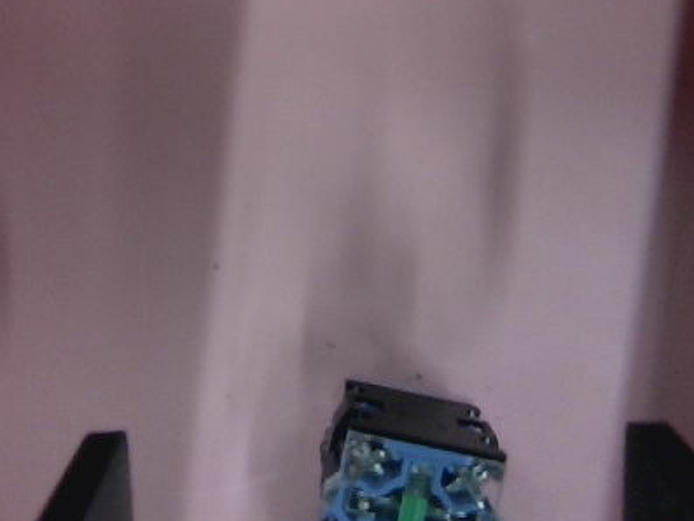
* **lens-to-contact block located at (413, 492) distance:** 16.3 cm
* **claw alignment to the contact block located at (413, 492):** Right by 0.9 cm / down by 1.1 cm
